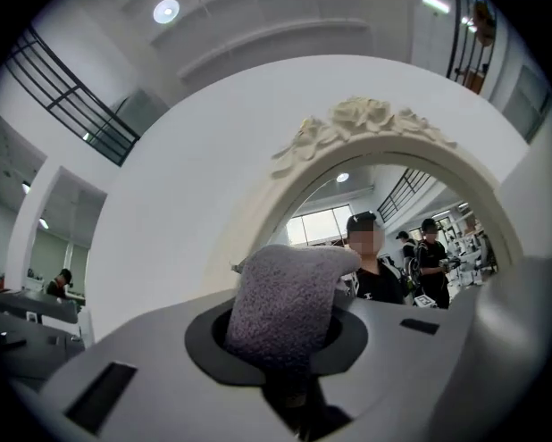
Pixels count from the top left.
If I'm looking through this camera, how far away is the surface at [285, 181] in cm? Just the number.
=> 14.9
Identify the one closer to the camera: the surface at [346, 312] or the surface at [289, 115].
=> surface at [346, 312]
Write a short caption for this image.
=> A gripper holds up a cloth in front of a decorative mirror.
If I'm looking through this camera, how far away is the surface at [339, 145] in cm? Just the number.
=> 14.9
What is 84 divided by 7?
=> 84 divided by 7 is 12.
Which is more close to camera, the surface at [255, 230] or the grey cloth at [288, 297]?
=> grey cloth at [288, 297]
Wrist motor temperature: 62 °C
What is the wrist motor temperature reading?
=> The wrist motor temperature is 62 °C.
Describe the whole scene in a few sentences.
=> A wide-angle view shows a purplish-grey cloth held by a dark gripper in front of an arched mirror with a cream frame and carved flowers on top. The mirror reflects several people in dark clothes and caps in a bright room full of equipment. Off to the left, another person is bent over near dark tables, and there are black railings higher up.
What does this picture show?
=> It shows a gripper holding a fuzzy purplish-grey cloth in front of an ornate arched mirror in a bright white indoor space.
